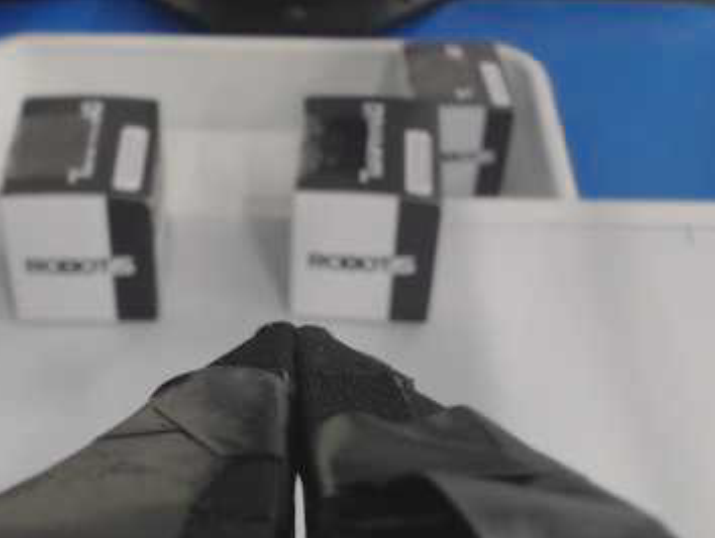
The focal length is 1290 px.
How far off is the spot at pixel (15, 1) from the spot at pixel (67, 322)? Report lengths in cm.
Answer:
34.5
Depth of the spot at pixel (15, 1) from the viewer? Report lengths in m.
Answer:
0.709
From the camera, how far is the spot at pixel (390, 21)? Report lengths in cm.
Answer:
68.3
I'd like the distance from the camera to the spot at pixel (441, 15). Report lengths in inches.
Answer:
28.1
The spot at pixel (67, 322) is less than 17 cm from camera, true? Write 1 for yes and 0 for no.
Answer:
0
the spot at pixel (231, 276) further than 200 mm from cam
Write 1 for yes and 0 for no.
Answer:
1
